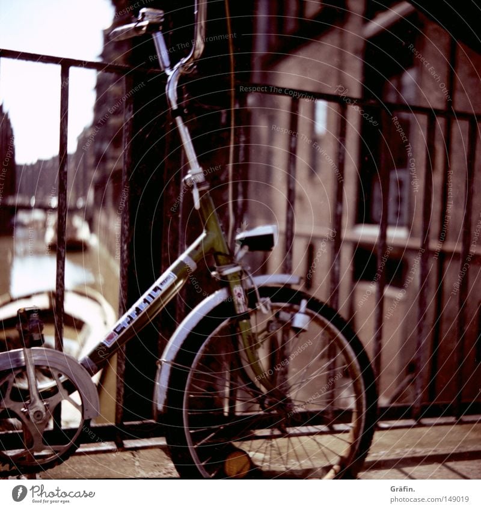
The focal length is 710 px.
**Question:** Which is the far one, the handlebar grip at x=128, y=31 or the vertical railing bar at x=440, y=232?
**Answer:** the vertical railing bar

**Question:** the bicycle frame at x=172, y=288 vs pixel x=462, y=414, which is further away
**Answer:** pixel x=462, y=414

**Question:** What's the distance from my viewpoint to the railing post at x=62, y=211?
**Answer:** 174 cm

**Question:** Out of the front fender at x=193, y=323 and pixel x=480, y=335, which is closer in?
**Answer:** the front fender at x=193, y=323

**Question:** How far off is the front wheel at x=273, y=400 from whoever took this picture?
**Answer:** 176 cm

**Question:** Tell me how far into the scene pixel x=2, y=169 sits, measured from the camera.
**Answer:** 168 cm

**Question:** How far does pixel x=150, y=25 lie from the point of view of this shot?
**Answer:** 165 cm

